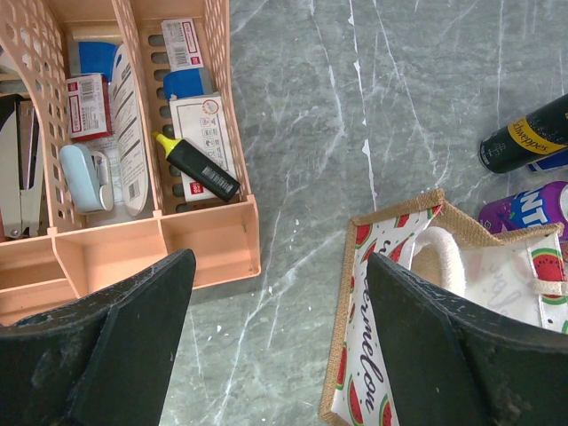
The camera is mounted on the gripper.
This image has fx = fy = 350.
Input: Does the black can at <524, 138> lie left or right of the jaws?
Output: Right, no doubt.
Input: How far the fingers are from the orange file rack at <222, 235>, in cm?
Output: About 24 centimeters straight-line.
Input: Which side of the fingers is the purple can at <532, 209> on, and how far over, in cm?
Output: Something like 27 centimeters right.
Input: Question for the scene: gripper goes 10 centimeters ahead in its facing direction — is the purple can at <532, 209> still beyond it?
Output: yes
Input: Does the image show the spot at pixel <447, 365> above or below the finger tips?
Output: The spot at pixel <447, 365> appears below the finger tips in the image.
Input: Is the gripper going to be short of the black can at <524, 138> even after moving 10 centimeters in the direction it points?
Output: yes
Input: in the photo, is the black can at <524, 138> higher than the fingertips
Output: Yes.
